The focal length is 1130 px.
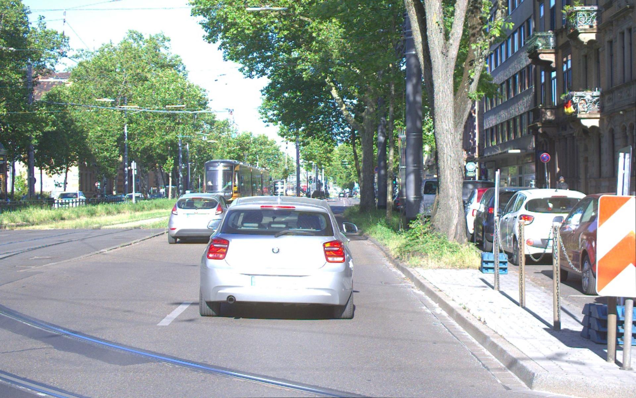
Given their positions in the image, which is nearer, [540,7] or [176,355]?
[176,355]

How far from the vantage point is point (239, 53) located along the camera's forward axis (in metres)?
62.3

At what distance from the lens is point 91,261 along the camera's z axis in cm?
2210

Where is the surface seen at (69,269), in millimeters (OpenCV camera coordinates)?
(-4281, 1286, 19712)

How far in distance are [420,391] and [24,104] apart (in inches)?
2963

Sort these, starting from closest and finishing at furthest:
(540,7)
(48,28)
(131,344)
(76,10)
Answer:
(131,344), (76,10), (540,7), (48,28)

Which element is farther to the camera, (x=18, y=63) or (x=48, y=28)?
(x=48, y=28)

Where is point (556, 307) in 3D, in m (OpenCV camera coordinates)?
(2.92, 1.35, 13.78)

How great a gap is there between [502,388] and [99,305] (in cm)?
686

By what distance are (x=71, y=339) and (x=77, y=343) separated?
394 mm

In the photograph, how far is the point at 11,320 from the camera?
41.1ft

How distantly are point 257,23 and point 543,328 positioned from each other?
127ft

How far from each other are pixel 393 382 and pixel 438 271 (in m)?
10.8

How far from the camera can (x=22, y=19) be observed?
70.8 metres

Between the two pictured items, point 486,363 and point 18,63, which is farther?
point 18,63

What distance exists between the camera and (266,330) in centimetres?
1166

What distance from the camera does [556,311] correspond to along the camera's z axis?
13.3 meters

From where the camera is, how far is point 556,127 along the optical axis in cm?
5974

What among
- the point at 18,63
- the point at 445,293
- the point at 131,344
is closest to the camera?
the point at 131,344

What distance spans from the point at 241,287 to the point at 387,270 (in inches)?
370

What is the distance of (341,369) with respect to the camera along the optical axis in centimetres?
913

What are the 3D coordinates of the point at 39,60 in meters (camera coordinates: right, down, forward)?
(-18.82, -9.10, 77.37)

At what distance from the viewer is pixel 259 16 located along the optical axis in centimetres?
4889
